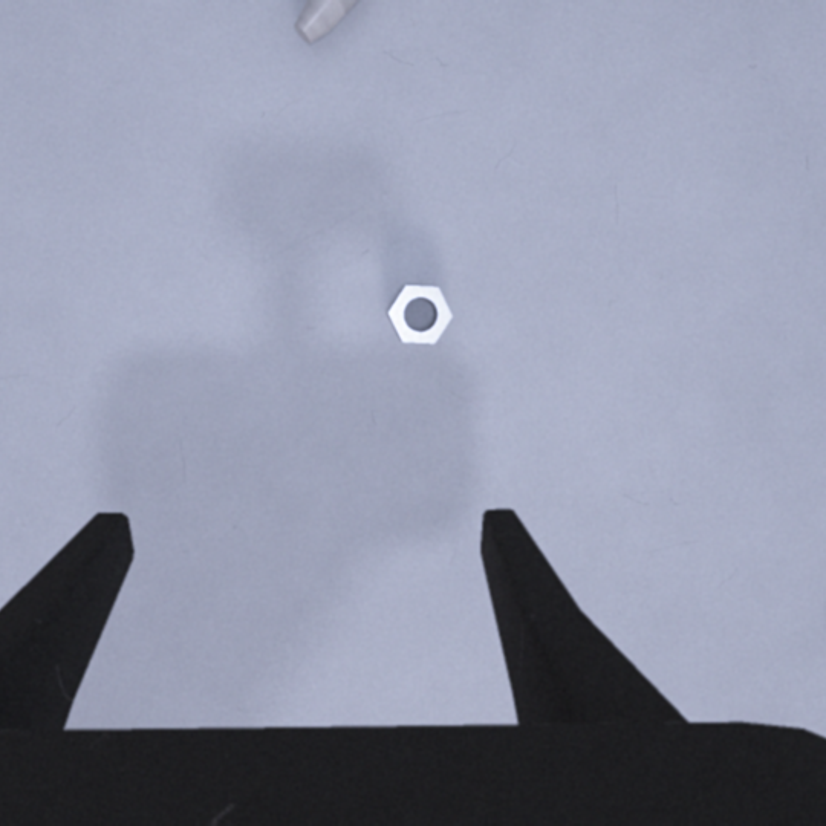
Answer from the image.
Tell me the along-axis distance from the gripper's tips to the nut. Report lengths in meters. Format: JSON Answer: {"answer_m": 0.091}
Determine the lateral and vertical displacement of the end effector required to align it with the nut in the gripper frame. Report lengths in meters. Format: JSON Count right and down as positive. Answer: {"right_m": 0.032, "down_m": -0.011}
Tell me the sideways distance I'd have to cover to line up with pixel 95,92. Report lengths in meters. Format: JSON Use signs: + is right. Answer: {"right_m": -0.065}
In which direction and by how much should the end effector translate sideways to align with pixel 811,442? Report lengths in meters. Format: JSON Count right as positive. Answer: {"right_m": 0.153}
